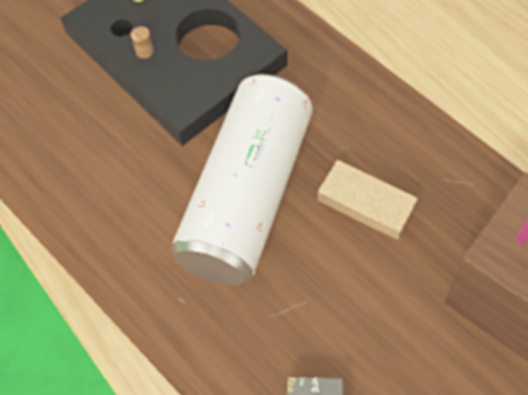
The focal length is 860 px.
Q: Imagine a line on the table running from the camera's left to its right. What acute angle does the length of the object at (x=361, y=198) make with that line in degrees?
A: 30
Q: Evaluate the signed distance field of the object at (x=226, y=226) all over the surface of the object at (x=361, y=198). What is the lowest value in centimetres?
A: 2.2
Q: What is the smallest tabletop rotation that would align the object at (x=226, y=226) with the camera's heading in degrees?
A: 22
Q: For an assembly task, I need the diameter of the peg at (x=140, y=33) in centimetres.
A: 1.2
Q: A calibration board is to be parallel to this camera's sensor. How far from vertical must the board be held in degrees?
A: 63
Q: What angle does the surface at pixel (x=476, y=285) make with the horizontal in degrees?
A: 90
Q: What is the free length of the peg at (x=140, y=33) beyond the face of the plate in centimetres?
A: 2.0
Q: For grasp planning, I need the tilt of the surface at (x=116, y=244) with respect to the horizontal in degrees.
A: 0
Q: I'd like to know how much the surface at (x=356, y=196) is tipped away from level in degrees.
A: 0
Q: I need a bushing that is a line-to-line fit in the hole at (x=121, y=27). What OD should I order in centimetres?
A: 1.7
